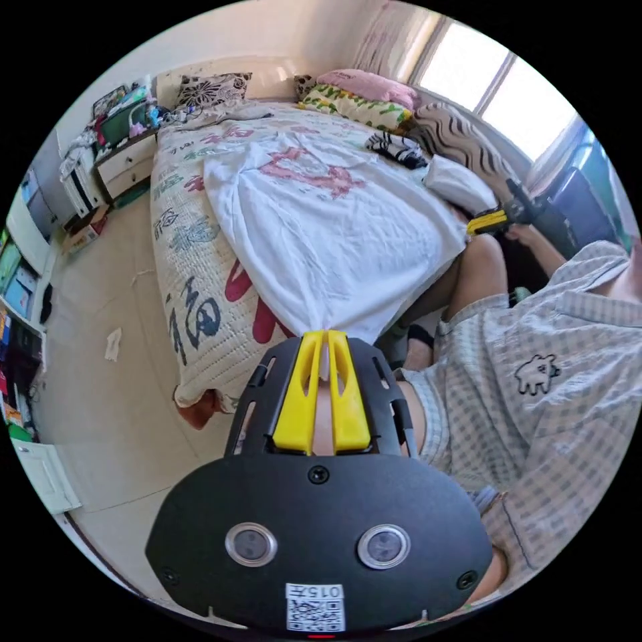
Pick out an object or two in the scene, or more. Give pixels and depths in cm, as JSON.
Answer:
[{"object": "bed", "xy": [194, 280], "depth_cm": 19.5}, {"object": "white short sleeve", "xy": [321, 220], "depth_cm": 27.3}]

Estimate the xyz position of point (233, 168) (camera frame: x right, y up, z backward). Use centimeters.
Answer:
(-19.0, 33.7, -28.3)

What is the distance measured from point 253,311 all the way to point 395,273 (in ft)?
0.73

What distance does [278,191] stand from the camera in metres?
0.28

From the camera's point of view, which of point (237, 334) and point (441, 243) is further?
point (441, 243)

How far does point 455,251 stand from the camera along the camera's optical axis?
1.397ft

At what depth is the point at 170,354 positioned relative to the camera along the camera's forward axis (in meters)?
0.57

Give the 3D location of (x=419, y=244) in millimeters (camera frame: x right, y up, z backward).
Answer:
(195, 168, -330)

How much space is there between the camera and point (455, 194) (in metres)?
0.44

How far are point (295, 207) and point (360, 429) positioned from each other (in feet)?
1.05

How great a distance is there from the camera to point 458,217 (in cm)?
46.3

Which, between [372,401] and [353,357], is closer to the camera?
[372,401]

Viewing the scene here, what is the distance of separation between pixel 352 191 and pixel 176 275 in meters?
0.37

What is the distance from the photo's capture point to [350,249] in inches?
10.33

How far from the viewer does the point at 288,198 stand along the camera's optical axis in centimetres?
27.5

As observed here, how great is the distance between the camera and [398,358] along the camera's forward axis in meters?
0.73

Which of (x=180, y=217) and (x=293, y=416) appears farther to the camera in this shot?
(x=180, y=217)

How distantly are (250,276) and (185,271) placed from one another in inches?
3.93
